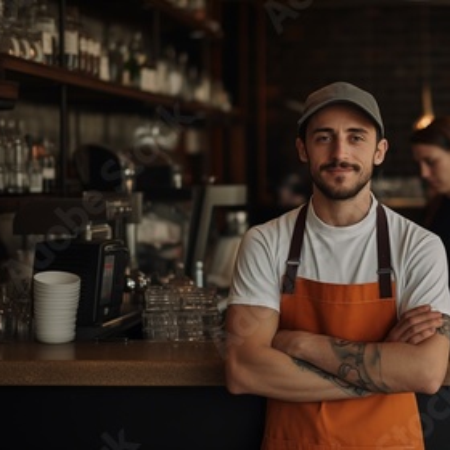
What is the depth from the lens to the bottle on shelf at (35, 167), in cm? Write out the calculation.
Opposite edges: (34, 141), (36, 193)
Actual span across the line of sight ≈ 20.9 cm
Span in the image = √((36 − 34)² + (193 − 141)²) = 52 px
Focal length ≈ 960 px
Depth = focal length × actual span / span in the image = 960 × 20.9 / 52 = 385.8 cm
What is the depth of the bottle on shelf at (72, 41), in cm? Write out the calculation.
Opposite edges: (72, 6), (71, 69)
Actual span across the line of sight ≈ 26.1 cm
Span in the image = √((72 − 71)² + (69 − 6)²) = 63 px
Depth = focal length × actual span / span in the image = 960 × 26.1 / 63 = 397.7 cm
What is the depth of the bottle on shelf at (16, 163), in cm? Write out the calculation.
Opposite edges: (18, 132), (16, 193)
Actual span across the line of sight ≈ 24.0 cm
Span in the image = √((18 − 16)² + (193 − 132)²) = 61 px
Depth = focal length × actual span / span in the image = 960 × 24.0 / 61 = 377.7 cm
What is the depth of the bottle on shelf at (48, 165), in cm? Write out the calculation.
Opposite edges: (46, 137), (46, 193)
Actual span across the line of sight ≈ 22.9 cm
Span in the image = 193 − 137 = 56 px
Depth = focal length × actual span / span in the image = 960 × 22.9 / 56 = 392.6 cm
